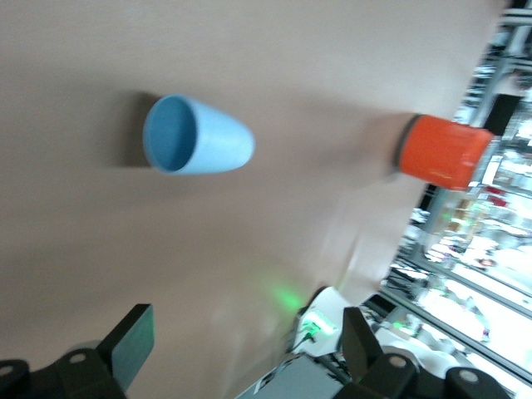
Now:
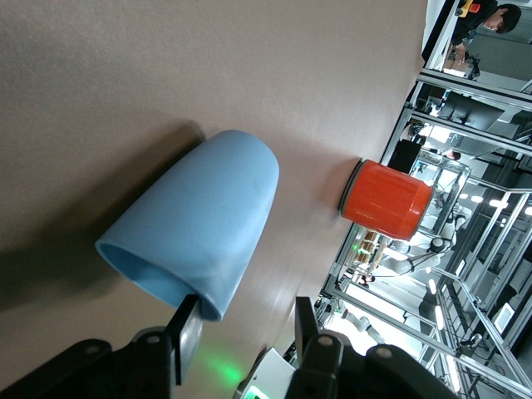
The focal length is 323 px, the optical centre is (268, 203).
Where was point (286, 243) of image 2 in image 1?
[323, 186]
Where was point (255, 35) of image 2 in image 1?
[242, 22]
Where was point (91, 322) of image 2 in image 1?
[159, 197]
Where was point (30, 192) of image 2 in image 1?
[121, 118]
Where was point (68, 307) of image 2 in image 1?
[146, 184]
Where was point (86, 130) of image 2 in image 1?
[143, 88]
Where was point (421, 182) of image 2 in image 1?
[478, 131]
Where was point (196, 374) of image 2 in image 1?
[246, 274]
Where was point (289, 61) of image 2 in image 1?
[281, 33]
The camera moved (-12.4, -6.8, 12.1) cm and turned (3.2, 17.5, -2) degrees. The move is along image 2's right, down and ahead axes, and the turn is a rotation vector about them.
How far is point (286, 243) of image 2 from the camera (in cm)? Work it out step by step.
In image 1: (323, 186)
Lens distortion: small
With the camera's turn undone = (323, 186) rotated by (-3.2, -17.5, 2) degrees = (224, 204)
Disparity in x = 224 − 286 = -62 px
Pixels from centre = 224 − 268 = -44 px
Depth = (focal length × move right − pixels from centre × move ahead) ÷ disparity = (323 × (-12.4) − (-44) × 12.1) ÷ (-62) = (-4005.2 − (-532.4)) ÷ (-62) = -3472.8 ÷ (-62) = 56.0 cm
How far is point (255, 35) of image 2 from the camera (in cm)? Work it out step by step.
In image 1: (242, 22)
Lens distortion: small
With the camera's turn undone = (242, 22) rotated by (-3.2, -17.5, 2) degrees = (146, 31)
Disparity in x = 146 − 255 = -109 px
Pixels from centre = 146 − 268 = -122 px
Depth = (focal length × move right − pixels from centre × move ahead) ÷ disparity = (323 × (-12.4) − (-122) × 12.1) ÷ (-109) = (-4005.2 − (-1476.2)) ÷ (-109) = -2529 ÷ (-109) = 23.2 cm
